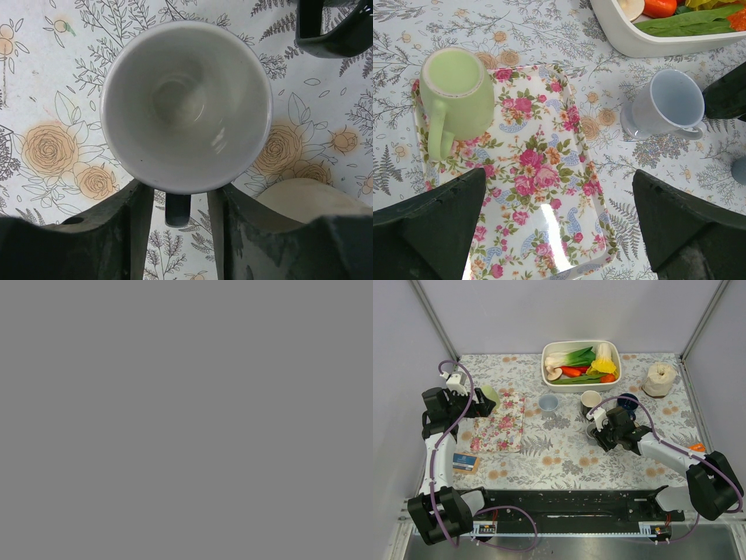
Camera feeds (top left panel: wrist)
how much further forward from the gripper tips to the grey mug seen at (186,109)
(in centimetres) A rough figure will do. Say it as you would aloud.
four centimetres
